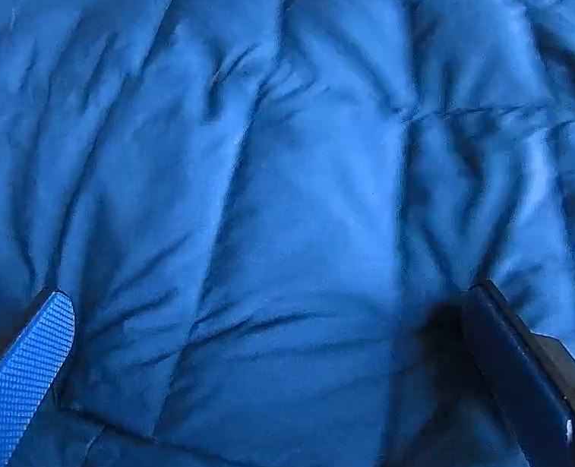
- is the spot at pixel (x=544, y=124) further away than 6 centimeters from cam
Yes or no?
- yes
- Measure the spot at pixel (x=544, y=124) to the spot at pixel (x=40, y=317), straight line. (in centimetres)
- around 14.2 centimeters
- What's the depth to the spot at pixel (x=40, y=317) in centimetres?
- around 8.9 centimeters
